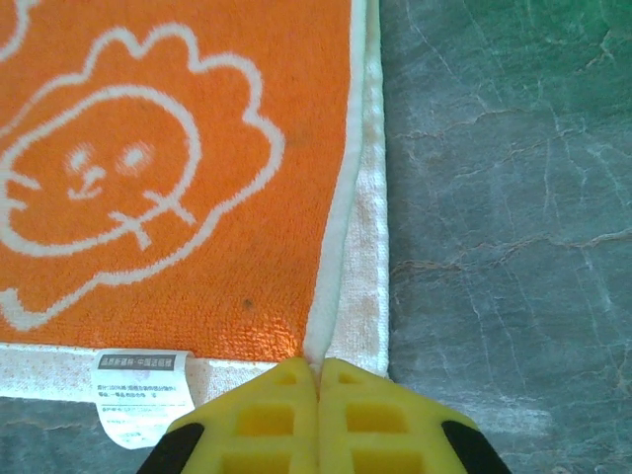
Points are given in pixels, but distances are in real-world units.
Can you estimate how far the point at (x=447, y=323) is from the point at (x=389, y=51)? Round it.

0.12 m

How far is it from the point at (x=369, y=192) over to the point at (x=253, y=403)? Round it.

0.11 m

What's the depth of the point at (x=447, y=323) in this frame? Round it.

0.16 m

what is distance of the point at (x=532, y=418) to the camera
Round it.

0.15 m

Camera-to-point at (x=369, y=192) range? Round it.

0.16 m

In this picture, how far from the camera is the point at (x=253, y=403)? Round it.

0.07 m

